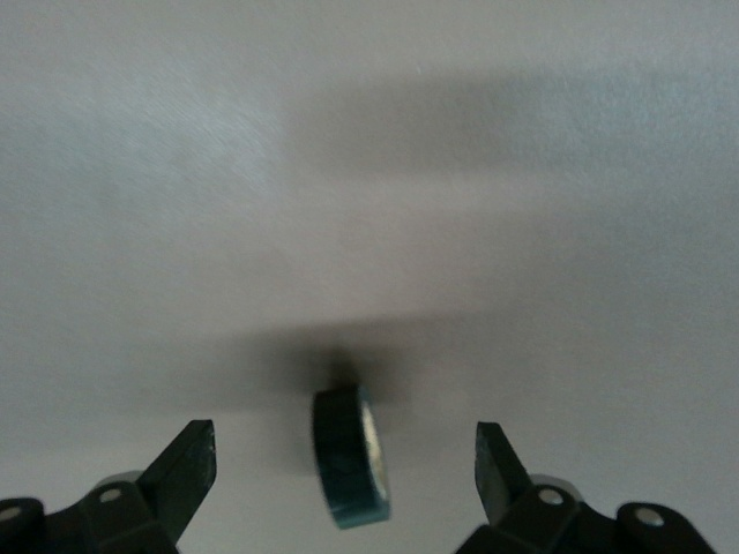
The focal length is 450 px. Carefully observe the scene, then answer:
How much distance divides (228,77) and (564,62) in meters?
0.113

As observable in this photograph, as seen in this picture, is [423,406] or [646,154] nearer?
[646,154]

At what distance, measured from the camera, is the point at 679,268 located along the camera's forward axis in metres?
0.173

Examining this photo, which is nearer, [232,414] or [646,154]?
[646,154]

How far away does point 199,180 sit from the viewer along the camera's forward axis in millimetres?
159

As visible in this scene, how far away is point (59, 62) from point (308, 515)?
0.205m

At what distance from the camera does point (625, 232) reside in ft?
0.553

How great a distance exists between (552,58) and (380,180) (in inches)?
2.77

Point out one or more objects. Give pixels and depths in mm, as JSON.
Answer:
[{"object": "black tape roll", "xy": [350, 457], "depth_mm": 156}]

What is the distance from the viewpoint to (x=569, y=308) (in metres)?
0.178

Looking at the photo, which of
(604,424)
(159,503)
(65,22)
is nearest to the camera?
(159,503)

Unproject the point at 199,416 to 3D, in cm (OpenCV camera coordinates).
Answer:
(-7.4, 5.7, 18.9)

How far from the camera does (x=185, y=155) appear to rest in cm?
15.7

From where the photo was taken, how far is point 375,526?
21.0cm

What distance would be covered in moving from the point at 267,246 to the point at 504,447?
0.348ft

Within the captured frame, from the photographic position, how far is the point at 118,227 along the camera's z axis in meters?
0.164

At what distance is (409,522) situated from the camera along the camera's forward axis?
210mm

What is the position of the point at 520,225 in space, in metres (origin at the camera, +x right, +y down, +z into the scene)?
(0.055, -0.021, 0.167)
